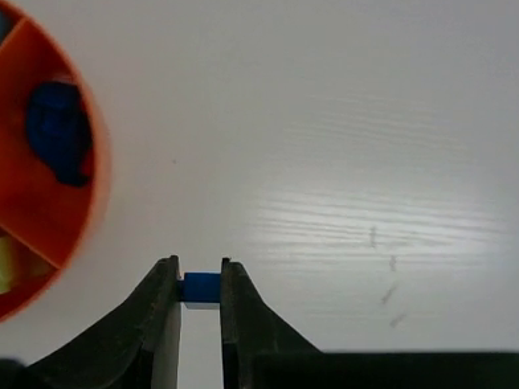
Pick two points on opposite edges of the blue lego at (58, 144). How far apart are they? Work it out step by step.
True size ~ 4.9 cm
Endpoints: (58, 82), (58, 180)
Apparent size = 180 - 82 = 98 px
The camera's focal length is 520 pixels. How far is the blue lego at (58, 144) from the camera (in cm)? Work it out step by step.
Distance = focal length * true size / apparent size = 520 * 4.9 / 98 = 26.0 cm
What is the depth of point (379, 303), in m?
0.328
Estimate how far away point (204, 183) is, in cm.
31.3
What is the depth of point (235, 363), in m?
0.077
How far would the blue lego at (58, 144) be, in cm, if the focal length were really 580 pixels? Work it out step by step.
Distance = focal length * true size / apparent size = 580 * 4.9 / 98 = 29.0 cm
